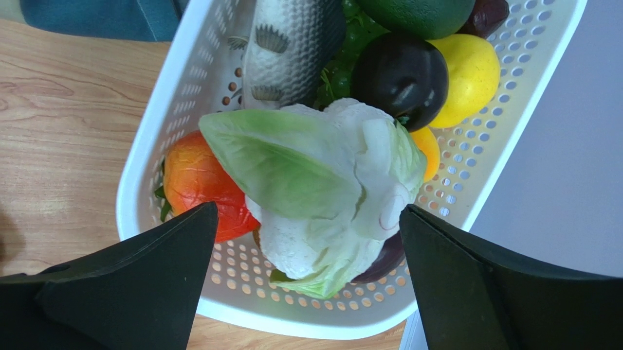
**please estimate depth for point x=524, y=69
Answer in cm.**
24.6 cm.

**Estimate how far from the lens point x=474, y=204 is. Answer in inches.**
9.7 in.

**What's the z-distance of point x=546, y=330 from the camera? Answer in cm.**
5.9 cm.

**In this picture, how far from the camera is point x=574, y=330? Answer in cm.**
5.5 cm.

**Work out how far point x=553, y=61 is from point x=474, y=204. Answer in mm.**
123 mm.

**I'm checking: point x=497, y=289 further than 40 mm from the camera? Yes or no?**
Yes.

